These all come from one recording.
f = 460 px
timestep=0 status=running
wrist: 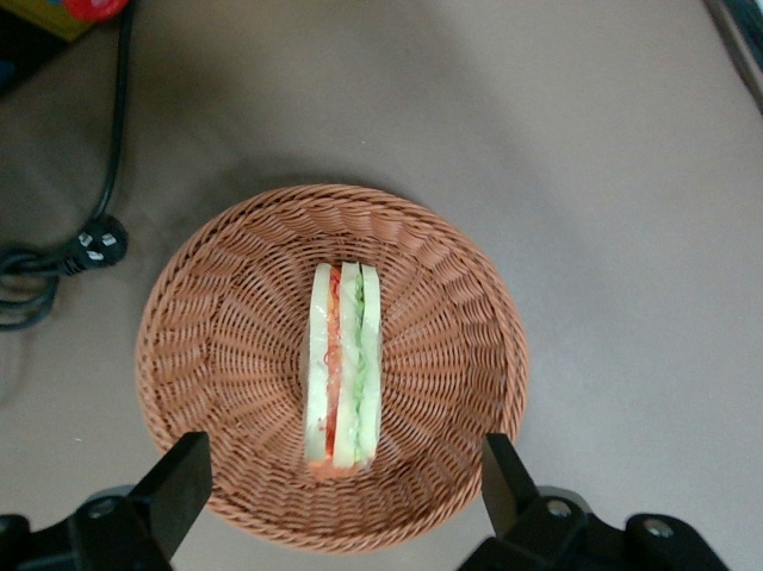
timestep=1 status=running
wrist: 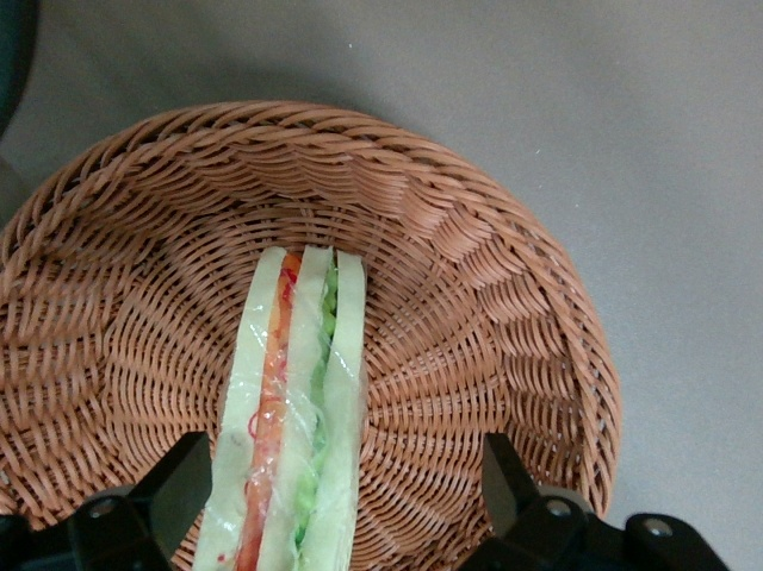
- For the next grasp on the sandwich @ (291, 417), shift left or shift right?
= left
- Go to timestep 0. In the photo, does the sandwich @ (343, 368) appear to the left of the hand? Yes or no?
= Yes
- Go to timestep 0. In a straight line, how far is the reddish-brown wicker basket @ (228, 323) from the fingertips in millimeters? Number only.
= 247
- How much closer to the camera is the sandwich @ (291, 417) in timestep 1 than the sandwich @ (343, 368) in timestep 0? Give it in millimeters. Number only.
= 137
